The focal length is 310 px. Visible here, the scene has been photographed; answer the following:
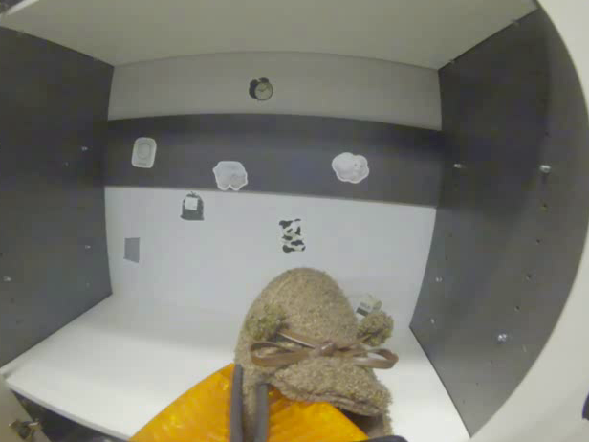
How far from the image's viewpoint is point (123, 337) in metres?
0.33

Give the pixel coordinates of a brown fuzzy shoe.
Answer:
(314, 335)

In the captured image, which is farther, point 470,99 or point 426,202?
point 426,202

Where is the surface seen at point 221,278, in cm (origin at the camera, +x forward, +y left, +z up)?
(44.5, 11.0, -9.9)

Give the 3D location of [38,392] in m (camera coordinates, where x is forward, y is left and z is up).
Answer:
(0.181, 0.252, -0.198)

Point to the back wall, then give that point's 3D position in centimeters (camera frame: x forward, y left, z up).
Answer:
(246, 258), at (44.0, 7.0, -6.3)

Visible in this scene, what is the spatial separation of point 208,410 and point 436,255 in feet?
1.27

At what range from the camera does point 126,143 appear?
1.316 ft

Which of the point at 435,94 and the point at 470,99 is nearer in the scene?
the point at 470,99

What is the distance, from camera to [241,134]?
40.7 centimetres

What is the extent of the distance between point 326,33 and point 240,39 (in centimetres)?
11.5

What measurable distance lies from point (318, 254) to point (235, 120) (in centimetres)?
24.6

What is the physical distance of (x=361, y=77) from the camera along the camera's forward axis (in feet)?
1.28

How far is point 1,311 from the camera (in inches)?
7.98

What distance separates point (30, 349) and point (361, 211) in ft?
1.62

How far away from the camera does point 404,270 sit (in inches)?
17.19

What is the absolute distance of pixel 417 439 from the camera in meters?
0.20

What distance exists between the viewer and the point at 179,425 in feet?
0.25
